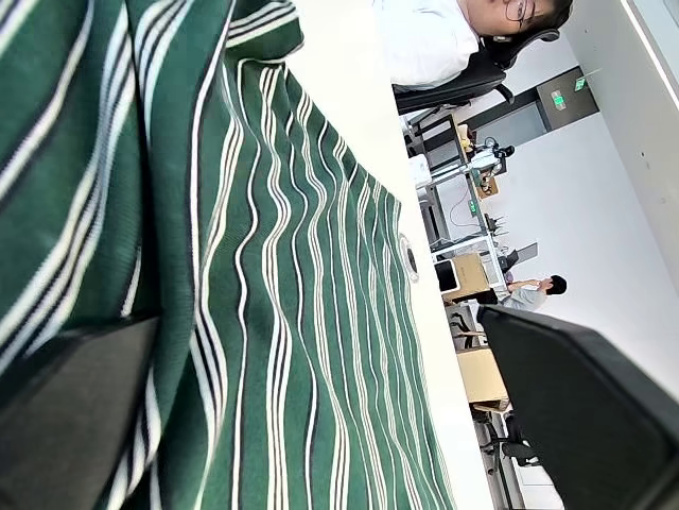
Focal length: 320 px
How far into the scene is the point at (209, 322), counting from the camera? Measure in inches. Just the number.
4
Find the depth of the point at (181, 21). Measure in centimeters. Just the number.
10
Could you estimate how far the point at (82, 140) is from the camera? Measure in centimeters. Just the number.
8
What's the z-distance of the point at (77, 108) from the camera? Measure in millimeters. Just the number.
77
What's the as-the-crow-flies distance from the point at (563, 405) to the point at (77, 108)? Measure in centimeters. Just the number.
13
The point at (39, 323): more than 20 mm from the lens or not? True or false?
True.
